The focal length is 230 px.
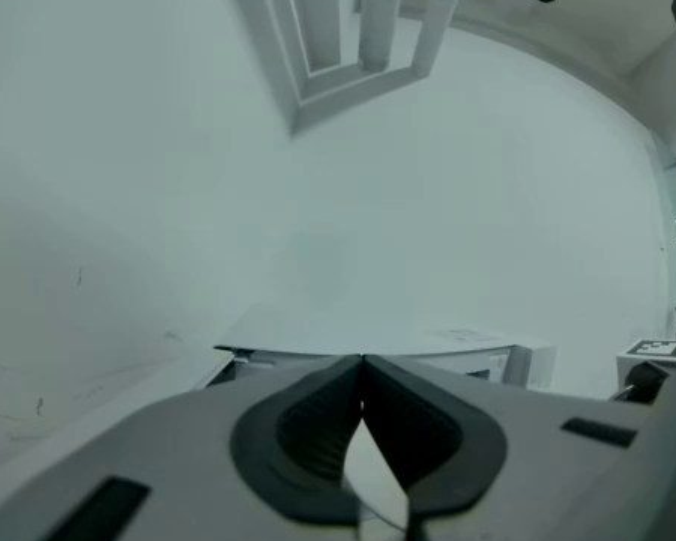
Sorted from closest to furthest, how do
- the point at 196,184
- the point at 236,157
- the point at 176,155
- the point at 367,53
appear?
the point at 176,155, the point at 196,184, the point at 236,157, the point at 367,53

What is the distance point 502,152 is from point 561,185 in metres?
0.344

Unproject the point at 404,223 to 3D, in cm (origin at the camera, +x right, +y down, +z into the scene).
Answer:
(22.8, -16.1, 73.8)

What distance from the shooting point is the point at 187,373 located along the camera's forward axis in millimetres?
118

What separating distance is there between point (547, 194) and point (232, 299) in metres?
1.241

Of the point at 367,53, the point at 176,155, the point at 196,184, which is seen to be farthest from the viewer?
the point at 367,53

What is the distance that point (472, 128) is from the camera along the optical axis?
74.7 cm

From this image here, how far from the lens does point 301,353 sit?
19.1 cm

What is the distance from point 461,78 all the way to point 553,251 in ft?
2.975

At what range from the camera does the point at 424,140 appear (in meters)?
0.755

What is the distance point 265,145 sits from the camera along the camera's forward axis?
2.009ft

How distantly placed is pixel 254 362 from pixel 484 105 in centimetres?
123.9

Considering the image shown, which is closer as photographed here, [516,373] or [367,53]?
[516,373]

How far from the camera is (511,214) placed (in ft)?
2.353

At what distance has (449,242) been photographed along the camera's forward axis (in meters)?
0.726

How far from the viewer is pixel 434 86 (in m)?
0.769

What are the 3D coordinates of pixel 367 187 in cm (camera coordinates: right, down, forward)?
(10.1, -29.3, 75.5)

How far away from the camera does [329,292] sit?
0.734 meters

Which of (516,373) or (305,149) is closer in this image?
(516,373)

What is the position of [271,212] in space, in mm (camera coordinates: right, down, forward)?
(-234, -198, 759)

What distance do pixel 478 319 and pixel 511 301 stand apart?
15.7 cm

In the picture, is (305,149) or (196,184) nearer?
(196,184)

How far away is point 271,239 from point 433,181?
0.617m
